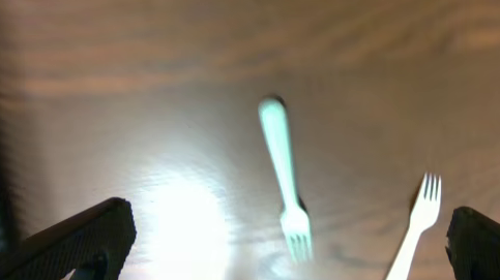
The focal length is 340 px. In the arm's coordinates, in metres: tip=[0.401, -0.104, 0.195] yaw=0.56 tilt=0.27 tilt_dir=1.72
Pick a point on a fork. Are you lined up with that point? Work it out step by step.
Fork: at (294, 219)
Going straight down, the gripper lands at: (263, 101)
Error right in the picture ~ 0.029 m
Error up in the picture ~ -0.120 m
Picture right, in the arm's axes = (cos(yaw), sin(yaw)) = (cos(0.56), sin(0.56)) = (0.847, 0.531)
Picture up, in the arm's axes = (-sin(yaw), cos(yaw)) = (-0.531, 0.847)
Move = error right * picture right + error up * picture up = 0.029 * (0.847, 0.531) + (-0.120) * (-0.531, 0.847) = (0.088, -0.086) m
New position = tip + move = (0.401, -0.104) + (0.088, -0.086) = (0.489, -0.190) m
Distance to move = sqrt(0.088**2 + (-0.086)**2) = 0.123 m
Lined up (within 0.02 m)? 0.123 >= 0.02, so no
